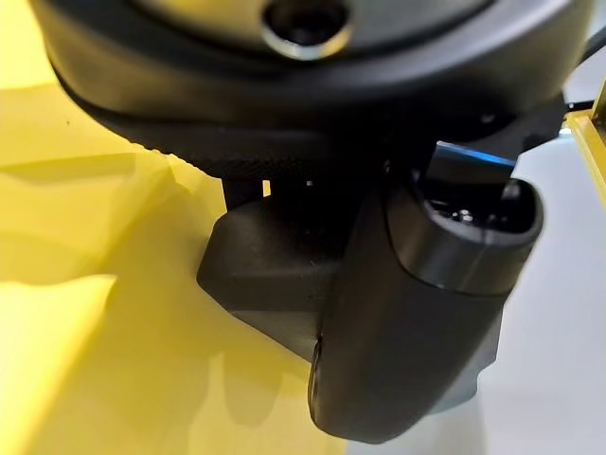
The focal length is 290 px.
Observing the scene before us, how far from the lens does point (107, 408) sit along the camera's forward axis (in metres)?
0.107

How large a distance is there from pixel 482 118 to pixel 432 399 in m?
0.067

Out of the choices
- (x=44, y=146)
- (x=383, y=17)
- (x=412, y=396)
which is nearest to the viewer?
(x=383, y=17)

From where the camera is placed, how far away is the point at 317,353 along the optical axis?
0.302ft

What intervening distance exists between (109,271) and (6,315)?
0.032 metres

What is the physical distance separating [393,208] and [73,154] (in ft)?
0.402

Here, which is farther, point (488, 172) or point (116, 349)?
point (116, 349)

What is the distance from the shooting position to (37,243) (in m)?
0.096

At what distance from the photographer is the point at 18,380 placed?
85 mm

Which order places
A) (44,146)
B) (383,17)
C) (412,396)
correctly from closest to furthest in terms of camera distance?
(383,17) → (412,396) → (44,146)

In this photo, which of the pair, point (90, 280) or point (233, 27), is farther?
point (90, 280)

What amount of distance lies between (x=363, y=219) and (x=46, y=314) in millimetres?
108

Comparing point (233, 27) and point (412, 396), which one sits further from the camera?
point (412, 396)

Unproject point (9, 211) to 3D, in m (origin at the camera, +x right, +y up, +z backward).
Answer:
(-0.097, 0.009, -0.090)

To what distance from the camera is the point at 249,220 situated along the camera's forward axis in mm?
102

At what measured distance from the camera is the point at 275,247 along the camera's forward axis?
9.1 cm

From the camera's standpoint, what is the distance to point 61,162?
105 millimetres

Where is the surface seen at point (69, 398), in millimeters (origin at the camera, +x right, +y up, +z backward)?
(-84, -54, -96)

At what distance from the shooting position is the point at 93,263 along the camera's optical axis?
109 millimetres

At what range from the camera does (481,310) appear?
0.058 meters

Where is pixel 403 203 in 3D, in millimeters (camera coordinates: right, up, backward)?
(17, 7, -55)

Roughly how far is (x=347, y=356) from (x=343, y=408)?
0.019 metres

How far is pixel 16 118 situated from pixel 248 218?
0.084 metres
